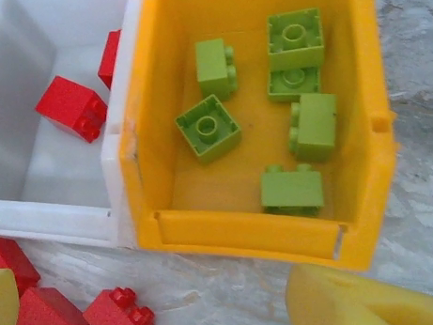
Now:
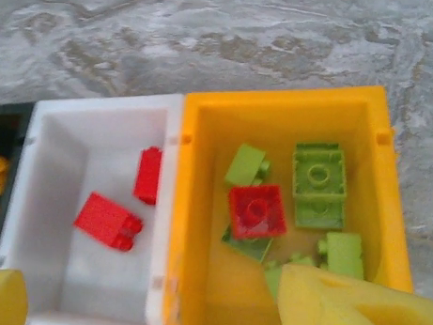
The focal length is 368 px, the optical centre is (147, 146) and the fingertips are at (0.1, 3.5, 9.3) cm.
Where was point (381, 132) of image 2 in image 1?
out of view
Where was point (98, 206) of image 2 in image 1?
[60, 87]
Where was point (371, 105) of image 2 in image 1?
out of view
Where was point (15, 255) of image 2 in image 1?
out of view
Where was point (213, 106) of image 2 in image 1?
out of view
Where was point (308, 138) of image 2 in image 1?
[282, 7]
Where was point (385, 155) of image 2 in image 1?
out of view
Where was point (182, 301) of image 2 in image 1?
[141, 146]
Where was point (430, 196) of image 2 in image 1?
[412, 64]
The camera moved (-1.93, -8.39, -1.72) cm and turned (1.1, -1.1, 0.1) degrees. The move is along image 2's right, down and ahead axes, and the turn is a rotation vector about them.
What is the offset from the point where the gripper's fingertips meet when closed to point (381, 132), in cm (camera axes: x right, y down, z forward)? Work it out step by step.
In image 1: out of view, so can't triangulate
Estimated depth ≈ 20.3 cm
Right of the camera ≈ 13.1 cm
Down from the camera ≈ -0.7 cm
Offset = (right, down, depth) − fingertips = (13.1, -0.7, 20.3) − (0.1, 3.5, 9.3) = (13.0, -4.2, 11.0) cm
Would closing now pinch that exact spot? no
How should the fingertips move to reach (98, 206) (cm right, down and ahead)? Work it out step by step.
In image 1: (60, 87)
Lens distortion: small
Corrected for the turn = (60, 87) rotated by (-1.1, 1.1, -0.1) degrees = (68, 95)
Shift in y = 95 − 206 = -111 px
Pixels from centre = 95 − 146 = -51 px
Depth = (focal length × move down − pixels from centre × move ahead) ÷ shift = (368 × (-8.39) − (-51) × (-1.72)) ÷ (-111) = (-3087.52 − 87.72) ÷ (-111) = -3175.24 ÷ (-111) = 28.6 cm
Right of the camera = (x − centre x) × depth ÷ focal length = (98 − 147) × 28.6 ÷ 368 = -3.8 cm
Down from the camera = (y − centre y) × depth ÷ focal length = (206 − 146) × 28.6 ÷ 368 = 4.7 cm
Offset = (right, down, depth) − fingertips = (-3.8, 4.7, 28.6) − (0.1, 3.5, 9.3) = (-3.9, 1.2, 19.3) cm
Would closing now pinch that exact spot? no
